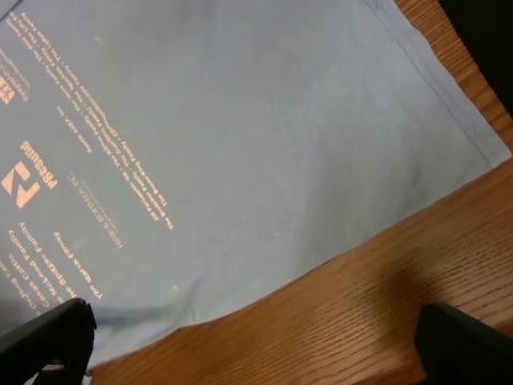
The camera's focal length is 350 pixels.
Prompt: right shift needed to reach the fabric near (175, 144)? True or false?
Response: False

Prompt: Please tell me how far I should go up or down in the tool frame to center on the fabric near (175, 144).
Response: Down by 0.021 m

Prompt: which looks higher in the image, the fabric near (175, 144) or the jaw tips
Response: The fabric near (175, 144)

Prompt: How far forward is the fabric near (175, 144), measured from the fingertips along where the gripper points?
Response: 0.230 m

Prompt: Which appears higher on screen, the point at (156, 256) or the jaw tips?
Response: The point at (156, 256)

